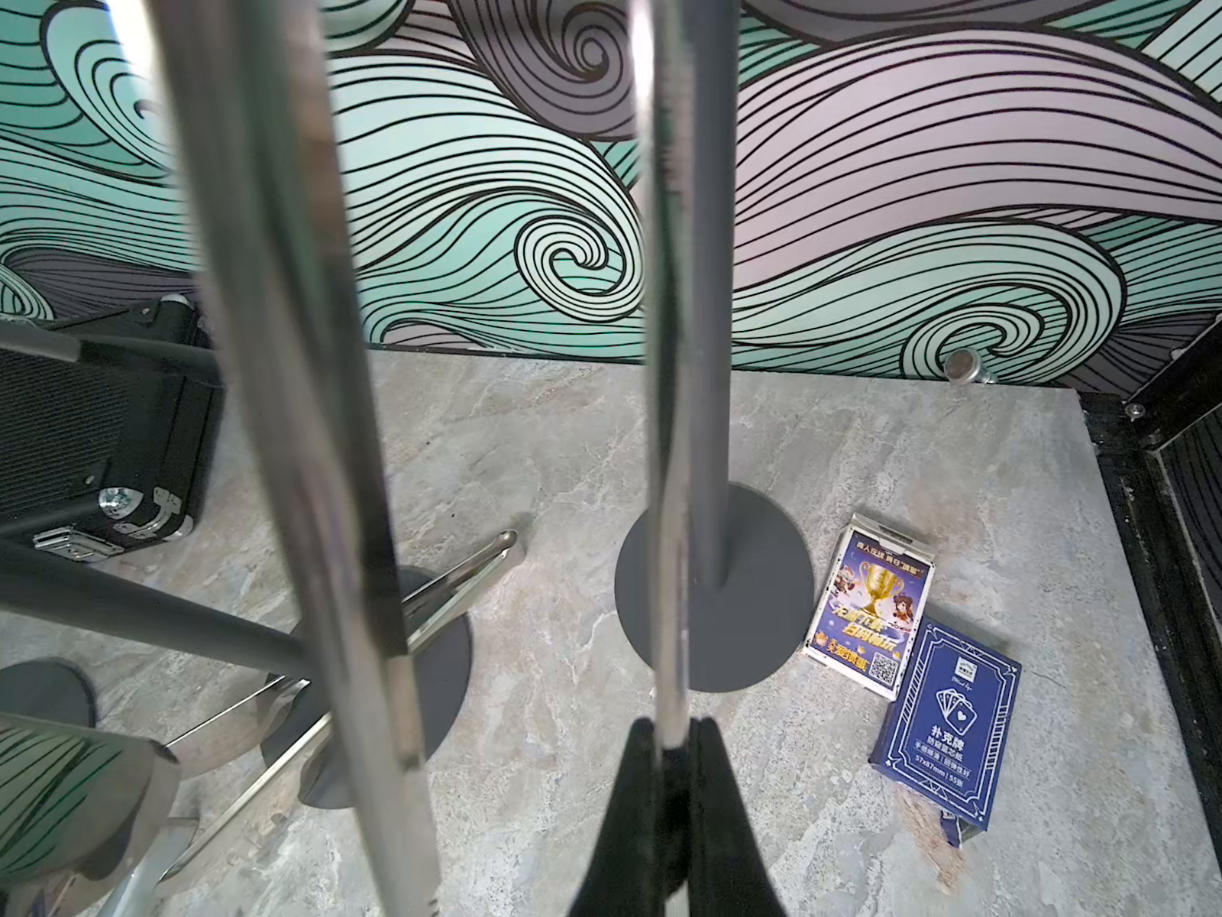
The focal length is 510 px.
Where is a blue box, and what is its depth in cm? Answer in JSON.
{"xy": [943, 737], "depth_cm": 30.3}
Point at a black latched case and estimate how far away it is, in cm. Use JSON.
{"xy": [63, 453], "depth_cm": 38.1}
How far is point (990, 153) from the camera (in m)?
0.301
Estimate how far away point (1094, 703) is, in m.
0.322
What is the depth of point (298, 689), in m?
0.342
